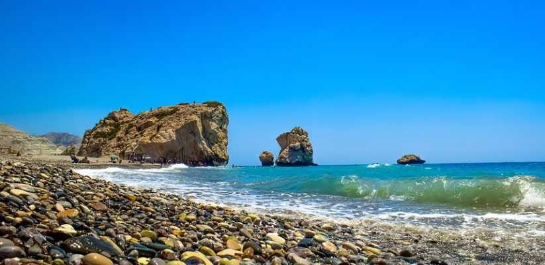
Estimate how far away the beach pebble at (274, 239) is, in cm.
560.4
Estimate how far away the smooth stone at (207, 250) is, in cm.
439.8
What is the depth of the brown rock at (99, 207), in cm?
600.8
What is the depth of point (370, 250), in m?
5.248
